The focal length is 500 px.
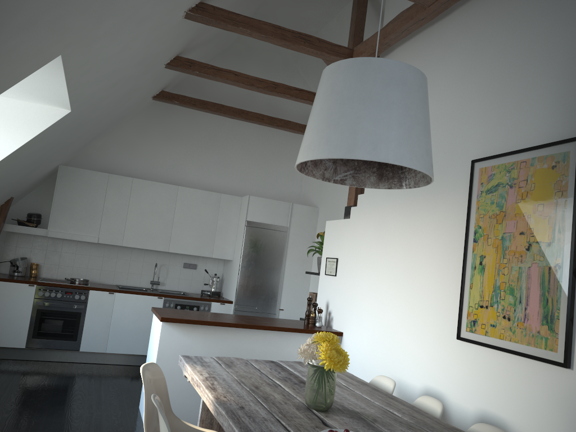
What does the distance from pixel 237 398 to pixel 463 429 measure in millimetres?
1533

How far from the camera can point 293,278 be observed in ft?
23.0

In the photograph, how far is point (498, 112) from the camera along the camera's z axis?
3213 mm

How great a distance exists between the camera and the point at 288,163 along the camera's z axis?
25.8 feet

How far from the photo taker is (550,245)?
266cm

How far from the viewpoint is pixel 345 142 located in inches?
87.9

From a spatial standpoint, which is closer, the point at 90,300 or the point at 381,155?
the point at 381,155

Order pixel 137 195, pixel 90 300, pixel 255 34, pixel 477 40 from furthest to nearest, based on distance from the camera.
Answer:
pixel 137 195 > pixel 90 300 > pixel 255 34 > pixel 477 40

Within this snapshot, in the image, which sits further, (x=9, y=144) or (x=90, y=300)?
(x=90, y=300)

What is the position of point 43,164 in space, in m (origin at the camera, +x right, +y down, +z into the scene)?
(-2.75, -0.58, 5.60)

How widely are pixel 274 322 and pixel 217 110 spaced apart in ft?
11.4

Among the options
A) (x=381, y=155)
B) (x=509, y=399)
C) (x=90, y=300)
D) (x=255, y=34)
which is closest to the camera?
(x=381, y=155)

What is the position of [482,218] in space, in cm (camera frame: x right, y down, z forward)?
(123, 2, 315)

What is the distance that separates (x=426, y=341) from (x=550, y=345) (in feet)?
3.45

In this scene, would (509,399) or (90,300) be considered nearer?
(509,399)

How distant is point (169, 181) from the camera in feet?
23.6

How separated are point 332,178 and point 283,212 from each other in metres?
4.17

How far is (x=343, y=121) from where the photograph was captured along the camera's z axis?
2272 millimetres

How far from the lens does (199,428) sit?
2970 mm

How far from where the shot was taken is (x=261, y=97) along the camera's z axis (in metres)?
7.77

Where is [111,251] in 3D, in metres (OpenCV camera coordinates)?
(-2.42, 0.48, 6.86)

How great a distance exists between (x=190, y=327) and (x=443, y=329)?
6.74 ft

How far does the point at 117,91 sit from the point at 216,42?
2.01 metres
